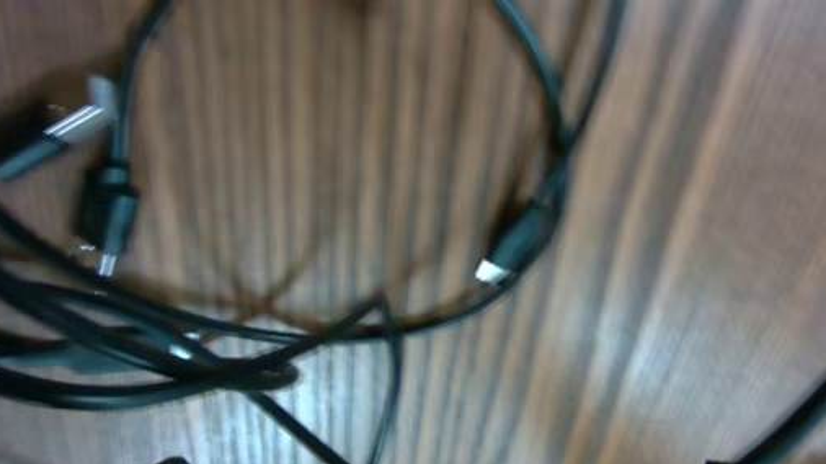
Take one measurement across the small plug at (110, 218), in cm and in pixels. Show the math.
Real size ≈ 1.4 cm
Edge pixels: (77, 210), (132, 224)
Size in the image = √((132 − 77)² + (224 − 210)²) = 57 px
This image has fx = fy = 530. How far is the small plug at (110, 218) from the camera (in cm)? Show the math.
Distance from the camera = focal length × real size ÷ size in the image = 530 × 1.4 ÷ 57 = 13.0 cm
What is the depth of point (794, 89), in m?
0.139
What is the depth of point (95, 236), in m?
0.133
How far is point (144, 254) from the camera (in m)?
0.139
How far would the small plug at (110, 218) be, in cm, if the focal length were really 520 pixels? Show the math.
Distance from the camera = focal length × real size ÷ size in the image = 520 × 1.4 ÷ 57 = 12.8 cm
